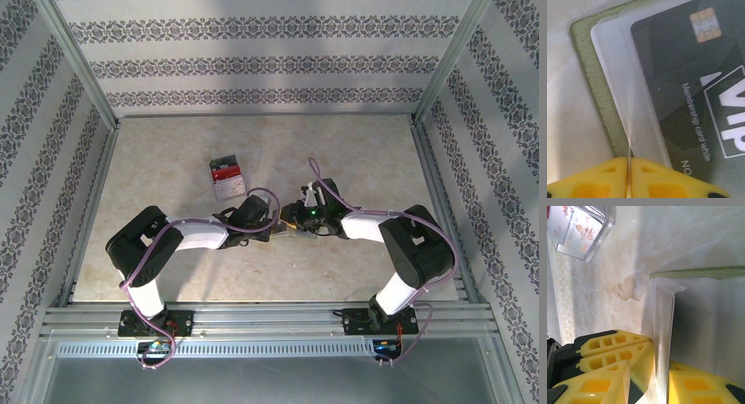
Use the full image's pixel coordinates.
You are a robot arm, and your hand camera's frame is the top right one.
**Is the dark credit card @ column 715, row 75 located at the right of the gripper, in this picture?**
yes

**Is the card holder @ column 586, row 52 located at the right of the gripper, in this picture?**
no

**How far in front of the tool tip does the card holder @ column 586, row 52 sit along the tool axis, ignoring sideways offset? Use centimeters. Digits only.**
2.4

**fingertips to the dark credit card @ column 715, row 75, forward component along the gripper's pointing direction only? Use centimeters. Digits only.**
0.9

